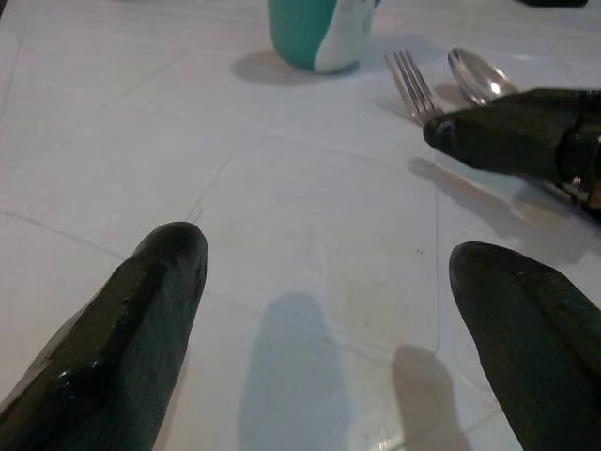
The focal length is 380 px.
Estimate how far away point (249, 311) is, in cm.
14.1
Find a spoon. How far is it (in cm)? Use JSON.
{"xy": [483, 82], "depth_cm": 23.5}
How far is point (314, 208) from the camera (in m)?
0.182
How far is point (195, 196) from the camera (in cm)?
18.6
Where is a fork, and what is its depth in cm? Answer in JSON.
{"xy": [418, 99], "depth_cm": 24.4}
